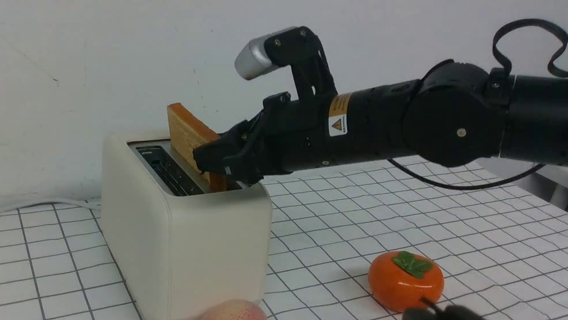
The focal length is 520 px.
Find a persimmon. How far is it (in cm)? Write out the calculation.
Pixel: (405, 274)
Endpoints: (369, 281), (443, 281)
Span in pixels = 443 − 369 = 74 px
Actual span ≈ 8.6 cm
Distance = focal length × actual span ÷ span in pixels = 520 × 8.6 ÷ 74 = 60.4 cm
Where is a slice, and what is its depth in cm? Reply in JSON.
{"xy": [191, 134], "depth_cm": 53.1}
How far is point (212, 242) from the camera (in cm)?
49.4
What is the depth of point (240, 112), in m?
0.85
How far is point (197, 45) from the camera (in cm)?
76.7
